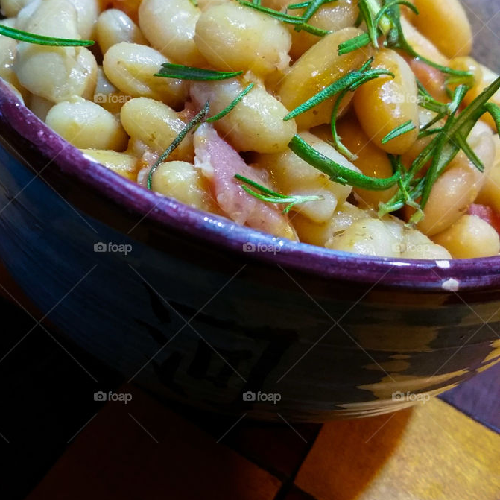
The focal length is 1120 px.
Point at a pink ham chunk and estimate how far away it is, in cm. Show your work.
Location: (230, 189)
Endpoints: (195, 132), (293, 238)
Span in pixels = sqrt((293 - 195)^2 + (238 - 132)^2) = 144 px
Physical span: about 2.3 cm
Distance = focal length * physical span / span in pixels = 1120 * 2.3 / 144 = 17.9 cm
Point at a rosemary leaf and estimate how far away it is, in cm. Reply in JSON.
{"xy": [32, 36], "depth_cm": 18.9}
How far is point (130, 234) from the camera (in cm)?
15.8
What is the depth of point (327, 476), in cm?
20.5
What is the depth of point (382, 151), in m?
0.197
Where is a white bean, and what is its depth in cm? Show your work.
Location: (243, 40)
Endpoints: (197, 26), (288, 54)
Span in pixels = sqrt((288 - 197)^2 + (54 - 26)^2) = 95 px
Physical span: about 1.6 cm
Distance = focal length * physical span / span in pixels = 1120 * 1.6 / 95 = 18.9 cm
